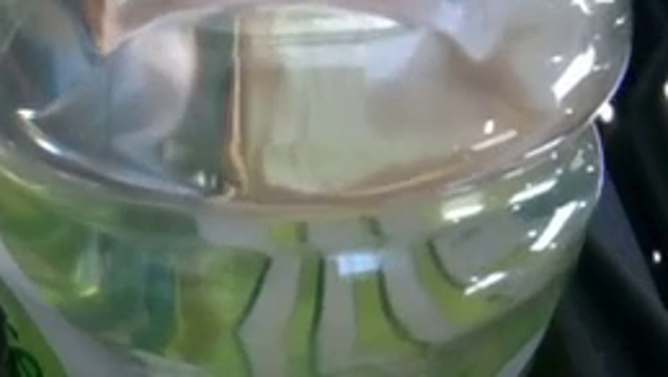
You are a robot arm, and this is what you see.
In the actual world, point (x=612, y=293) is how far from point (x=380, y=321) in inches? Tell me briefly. Estimated: 1.3 inches.
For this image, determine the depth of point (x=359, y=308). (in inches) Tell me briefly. 3.0 inches or so.
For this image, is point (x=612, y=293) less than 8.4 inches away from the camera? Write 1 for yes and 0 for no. 1
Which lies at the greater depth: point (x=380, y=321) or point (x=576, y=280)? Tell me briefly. Looks like point (x=576, y=280).
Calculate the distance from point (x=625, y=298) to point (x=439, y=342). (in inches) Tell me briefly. Roughly 1.0 inches.
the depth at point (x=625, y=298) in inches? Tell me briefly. Looks like 3.8 inches.
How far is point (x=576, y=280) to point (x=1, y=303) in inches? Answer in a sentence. It comes to 2.5 inches.
